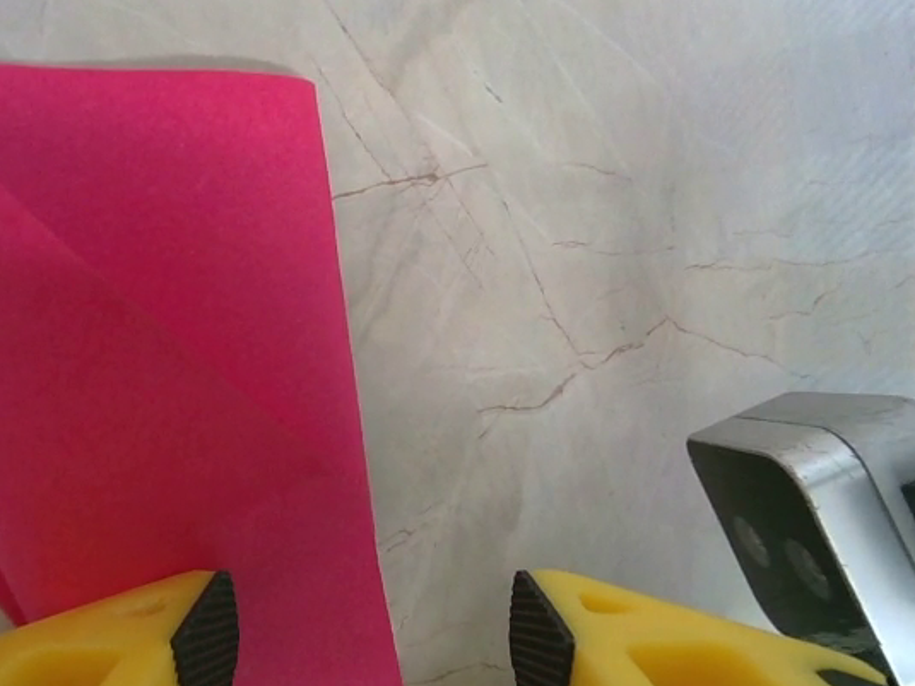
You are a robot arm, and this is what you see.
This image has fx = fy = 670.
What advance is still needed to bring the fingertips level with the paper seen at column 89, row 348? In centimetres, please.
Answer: 0.6 cm.
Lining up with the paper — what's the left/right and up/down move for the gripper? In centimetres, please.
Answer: Left: 3.5 cm, up: 3.7 cm.
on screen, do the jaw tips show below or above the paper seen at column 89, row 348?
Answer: Below.
